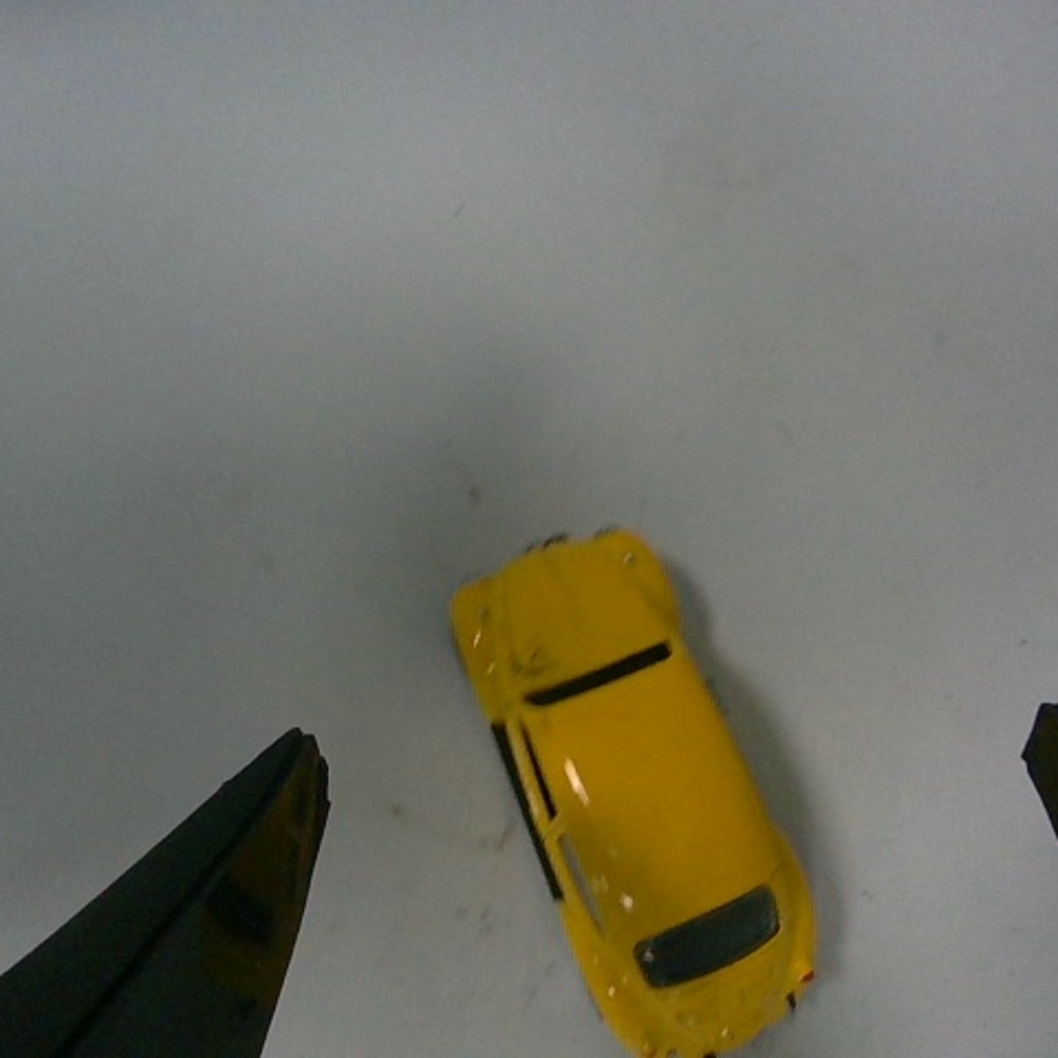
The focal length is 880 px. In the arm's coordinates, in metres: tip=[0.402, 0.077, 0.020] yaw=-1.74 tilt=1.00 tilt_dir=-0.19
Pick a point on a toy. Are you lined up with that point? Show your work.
Toy: pixel (677, 882)
Where the gripper would land if lowered straight down: (590, 838)
Gap right in the image ≈ 0.016 m
Gap up in the image ≈ -0.007 m
Image right, in the arm's axes = (cos(yaw), sin(yaw)) = (cos(-1.74), sin(-1.74)) = (-0.168, -0.986)
Image up, in the arm's axes = (-sin(yaw), cos(yaw)) = (0.986, -0.168)
Move = gap right × image right + gap up × image up = 0.016 × (-0.168, -0.986) + (-0.007) × (0.986, -0.168) = (-0.010, -0.015) m
Target = tip + move = (0.402, 0.077) + (-0.010, -0.015) = (0.392, 0.062) m
Distance to move = √((-0.010)² + (-0.015)²) = 0.018 m
Lined up (within 0.02 m)? 0.018 < 0.02, so yes
